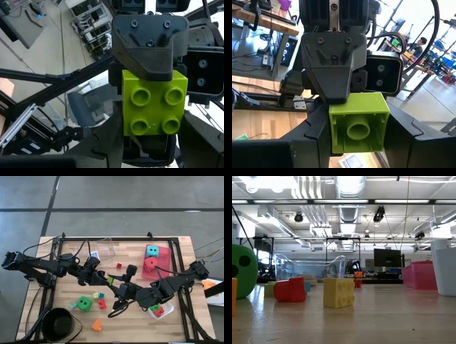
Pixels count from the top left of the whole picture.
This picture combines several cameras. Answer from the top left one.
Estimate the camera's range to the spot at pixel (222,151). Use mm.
56 mm
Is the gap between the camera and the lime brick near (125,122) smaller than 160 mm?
yes
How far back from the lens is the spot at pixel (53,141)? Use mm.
782 mm
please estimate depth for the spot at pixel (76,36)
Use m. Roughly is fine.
5.60 m
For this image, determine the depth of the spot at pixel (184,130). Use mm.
84 mm
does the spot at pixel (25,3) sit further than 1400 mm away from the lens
no
